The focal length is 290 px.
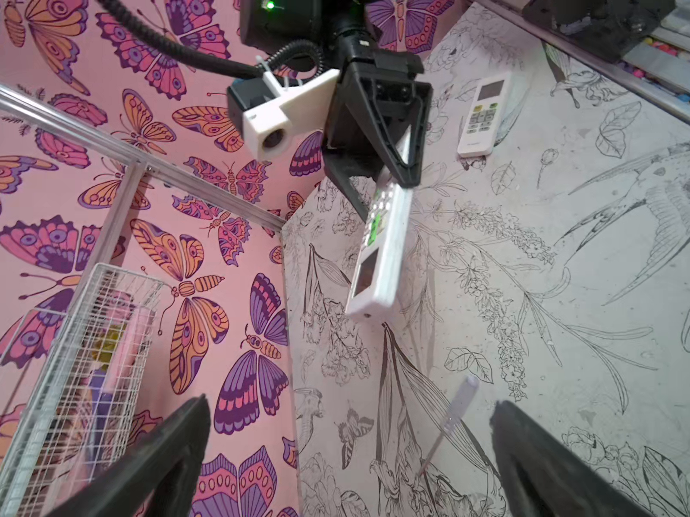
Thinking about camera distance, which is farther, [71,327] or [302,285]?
[302,285]

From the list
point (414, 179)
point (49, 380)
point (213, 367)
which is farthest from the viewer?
point (213, 367)

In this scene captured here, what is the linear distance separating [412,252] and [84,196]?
67.7 centimetres

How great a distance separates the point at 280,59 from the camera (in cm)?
23.7

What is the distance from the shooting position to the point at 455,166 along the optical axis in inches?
19.37

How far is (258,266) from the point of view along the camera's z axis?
82.7 centimetres

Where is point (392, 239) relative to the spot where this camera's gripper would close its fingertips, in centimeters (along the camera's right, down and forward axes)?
(3.0, -6.1, 8.9)

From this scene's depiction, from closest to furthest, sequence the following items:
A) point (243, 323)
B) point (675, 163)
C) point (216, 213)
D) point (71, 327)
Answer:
point (675, 163)
point (71, 327)
point (243, 323)
point (216, 213)

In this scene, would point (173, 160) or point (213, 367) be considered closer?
point (213, 367)

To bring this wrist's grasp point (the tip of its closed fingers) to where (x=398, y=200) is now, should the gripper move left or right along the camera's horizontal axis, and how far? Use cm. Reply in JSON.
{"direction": "right", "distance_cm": 3.6}

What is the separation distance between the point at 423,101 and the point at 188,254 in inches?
25.97

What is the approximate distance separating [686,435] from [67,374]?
698 millimetres

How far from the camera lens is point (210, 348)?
0.616 meters

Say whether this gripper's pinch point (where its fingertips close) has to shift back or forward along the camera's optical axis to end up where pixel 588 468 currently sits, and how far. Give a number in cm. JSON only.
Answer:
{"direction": "back", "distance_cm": 3.0}

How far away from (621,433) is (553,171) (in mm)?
277

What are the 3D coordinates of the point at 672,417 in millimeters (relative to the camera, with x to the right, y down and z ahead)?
(278, 126, 246)

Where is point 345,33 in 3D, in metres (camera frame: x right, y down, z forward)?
(0.000, -0.183, 0.249)

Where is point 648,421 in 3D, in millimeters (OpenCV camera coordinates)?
(267, 133, 255)

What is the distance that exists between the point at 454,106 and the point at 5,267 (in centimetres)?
79.8

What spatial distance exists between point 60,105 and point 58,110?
12 millimetres

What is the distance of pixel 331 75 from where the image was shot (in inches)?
8.83

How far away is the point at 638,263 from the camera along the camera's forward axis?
0.288 m

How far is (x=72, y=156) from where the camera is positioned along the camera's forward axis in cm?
64.0

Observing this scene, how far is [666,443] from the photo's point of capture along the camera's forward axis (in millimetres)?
245

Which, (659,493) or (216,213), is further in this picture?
(216,213)

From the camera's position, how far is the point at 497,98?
1.462 feet

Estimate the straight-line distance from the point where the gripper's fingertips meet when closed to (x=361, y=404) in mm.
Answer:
440
